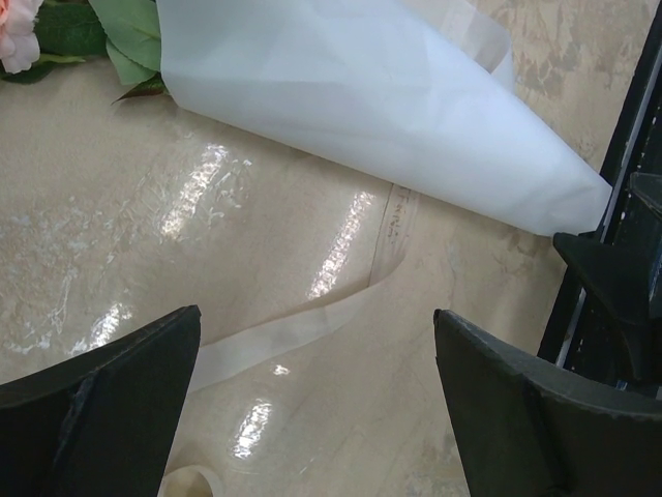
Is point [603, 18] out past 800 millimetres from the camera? no
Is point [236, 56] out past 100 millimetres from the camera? yes
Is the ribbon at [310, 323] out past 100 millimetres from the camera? yes
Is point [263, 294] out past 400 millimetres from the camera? no
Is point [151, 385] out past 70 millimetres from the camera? yes
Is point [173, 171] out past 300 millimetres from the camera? no
